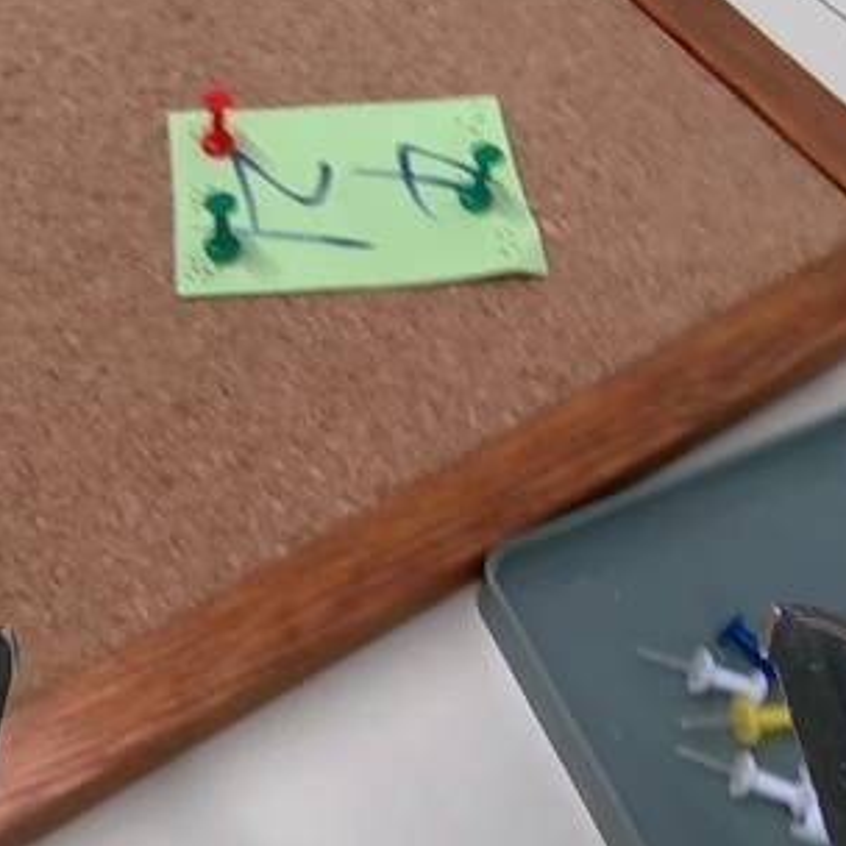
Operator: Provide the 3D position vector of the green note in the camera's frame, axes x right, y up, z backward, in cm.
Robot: (1.4, 7.6, -24.0)
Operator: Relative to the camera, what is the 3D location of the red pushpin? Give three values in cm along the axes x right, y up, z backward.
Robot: (-1.5, 9.7, -24.1)
